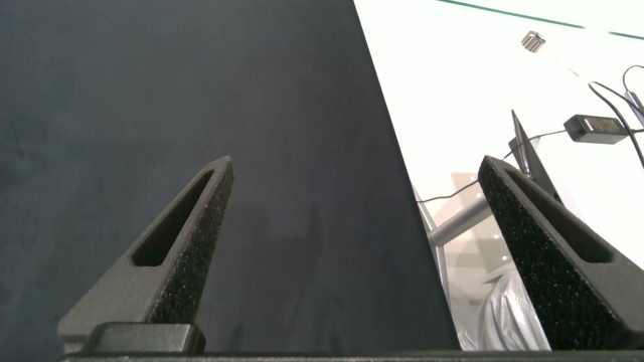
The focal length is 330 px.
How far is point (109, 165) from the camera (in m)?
0.378
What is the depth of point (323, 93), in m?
0.519
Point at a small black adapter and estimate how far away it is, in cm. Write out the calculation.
Location: (591, 129)
Edge pixels: (595, 143), (597, 117)
Size in pixels = sqrt((597 - 595)^2 + (143 - 117)^2) = 26 px
True size ≈ 5.4 cm
Distance from the camera = focal length * true size / size in pixels = 330 * 5.4 / 26 = 68.5 cm
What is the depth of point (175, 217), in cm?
9.3
